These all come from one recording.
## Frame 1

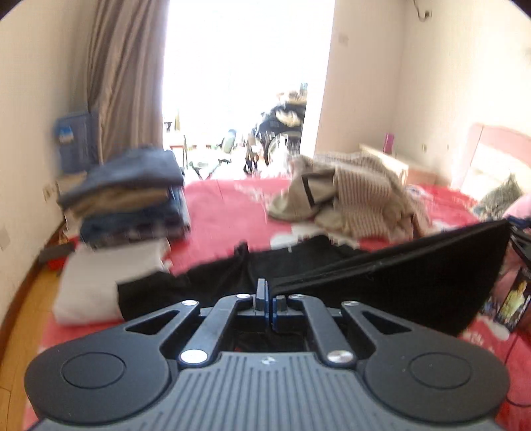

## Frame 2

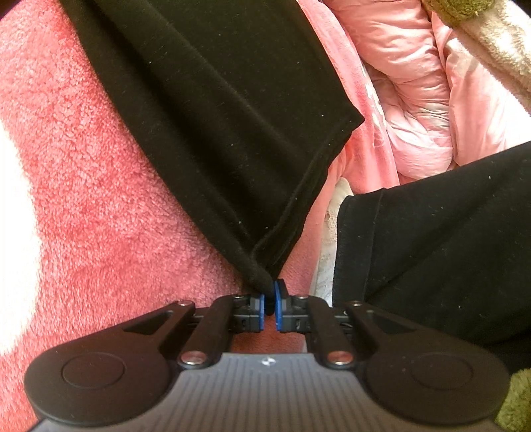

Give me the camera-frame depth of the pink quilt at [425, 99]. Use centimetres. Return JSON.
{"result_cm": 39}
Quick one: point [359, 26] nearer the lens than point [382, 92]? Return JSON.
{"result": true}
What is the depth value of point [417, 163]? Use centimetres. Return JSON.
{"result_cm": 46}
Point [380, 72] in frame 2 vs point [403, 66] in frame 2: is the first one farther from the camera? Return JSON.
{"result": true}
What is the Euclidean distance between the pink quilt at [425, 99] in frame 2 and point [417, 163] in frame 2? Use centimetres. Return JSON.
{"result_cm": 14}
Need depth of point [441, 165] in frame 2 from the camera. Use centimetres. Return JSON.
{"result_cm": 45}
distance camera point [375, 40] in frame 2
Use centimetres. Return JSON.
{"result_cm": 33}
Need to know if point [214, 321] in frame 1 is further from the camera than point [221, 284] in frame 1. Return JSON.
{"result": false}
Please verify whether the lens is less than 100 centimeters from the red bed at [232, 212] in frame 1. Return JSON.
{"result": true}
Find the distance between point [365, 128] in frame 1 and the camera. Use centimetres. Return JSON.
{"result_cm": 193}
